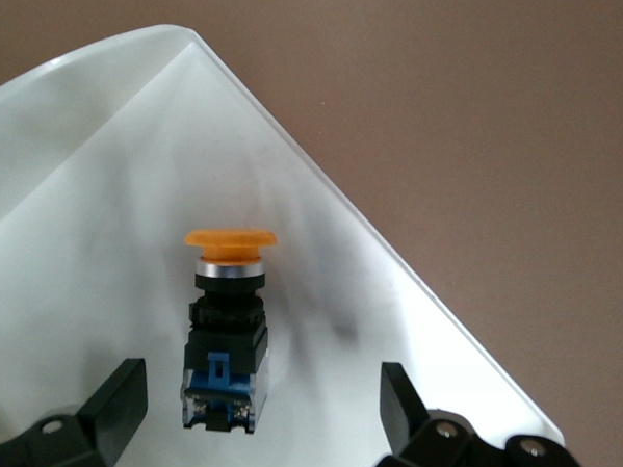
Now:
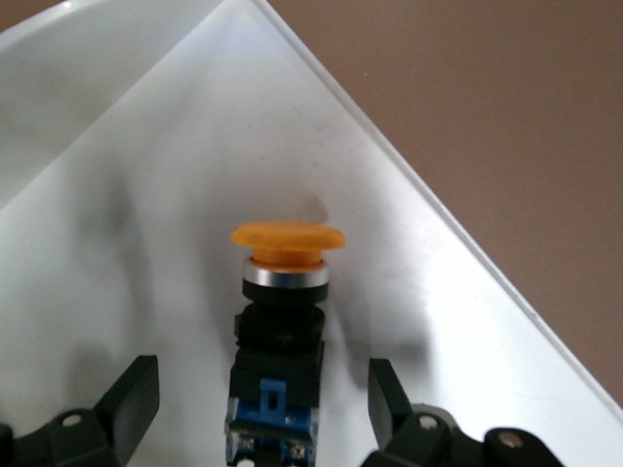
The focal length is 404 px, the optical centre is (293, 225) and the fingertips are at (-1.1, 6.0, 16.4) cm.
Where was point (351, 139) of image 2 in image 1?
[286, 161]
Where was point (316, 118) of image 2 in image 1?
[258, 144]
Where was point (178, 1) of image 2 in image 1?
[141, 56]
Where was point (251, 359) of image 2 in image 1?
[201, 337]
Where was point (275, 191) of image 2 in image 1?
[225, 204]
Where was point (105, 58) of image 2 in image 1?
[81, 103]
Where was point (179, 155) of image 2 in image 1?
[144, 178]
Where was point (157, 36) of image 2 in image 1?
[124, 84]
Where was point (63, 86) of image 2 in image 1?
[48, 128]
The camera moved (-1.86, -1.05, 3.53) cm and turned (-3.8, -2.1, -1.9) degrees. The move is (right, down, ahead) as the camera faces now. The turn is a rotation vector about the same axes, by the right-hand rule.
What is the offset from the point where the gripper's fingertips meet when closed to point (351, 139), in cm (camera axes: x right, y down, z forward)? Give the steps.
Same point in image 1: (286, 161)
Lens distortion: small
Without the rotation = (286, 161) rotated by (3.8, 2.1, 1.9) degrees = (303, 133)
Shift in x = 303 - 351 = -48 px
Pixels from centre = 303 - 293 = 10 px
Depth = (focal length × move right - pixels from centre × move ahead) / shift = (404 × (-1.86) - 10 × 3.53) / (-48) = (-751.44 - 35.3) / (-48) = -786.74 / (-48) = 16.4 cm
Right of the camera = (x - centre x) × depth / focal length = (351 - 293) × 16.4 / 404 = 2.4 cm
Down from the camera = (y - centre y) × depth / focal length = (139 - 225) × 16.4 / 404 = -3.5 cm
From the fingertips = (right, down, depth) - fingertips = (2.4, -3.5, 16.4) - (-1.1, 6.0, 16.4) = (3.5, -9.5, 0.0) cm
If I closed now, would that point be between the fingertips? no
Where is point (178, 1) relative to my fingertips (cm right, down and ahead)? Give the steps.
Same point in image 1: (141, 56)
Lens distortion: small
Without the rotation = (141, 56) rotated by (3.8, 2.1, 1.9) degrees = (159, 21)
Shift in y = 21 - 1 = 20 px
Pixels from centre = 21 - 225 = -204 px
Depth = (focal length × move down - pixels from centre × move ahead) / shift = (404 × (-1.05) - (-204) × 3.53) / 20 = (-424.2 - (-720.12)) / 20 = 295.92 / 20 = 14.8 cm
Right of the camera = (x - centre x) × depth / focal length = (178 - 293) × 14.8 / 404 = -4.2 cm
Down from the camera = (y - centre y) × depth / focal length = (1 - 225) × 14.8 / 404 = -8.2 cm
From the fingertips = (right, down, depth) - fingertips = (-4.2, -8.2, 14.8) - (-1.1, 6.0, 16.4) = (-3.1, -14.2, -1.6) cm
If I closed now, would that point be between the fingertips? no
